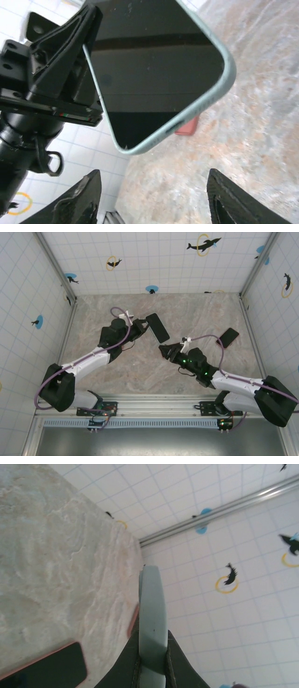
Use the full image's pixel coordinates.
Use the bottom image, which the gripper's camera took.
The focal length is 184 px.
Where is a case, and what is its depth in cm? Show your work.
Position in the image: (152, 604)
Edge pixels: (139, 626), (167, 626)
Size in pixels = 167 - 139 = 28 px
Real size: about 1.2 cm
Distance from the camera = focal length * real size / size in pixels = 184 * 1.2 / 28 = 7.9 cm
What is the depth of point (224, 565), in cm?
71.2
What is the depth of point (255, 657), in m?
0.610
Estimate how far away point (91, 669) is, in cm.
36.0
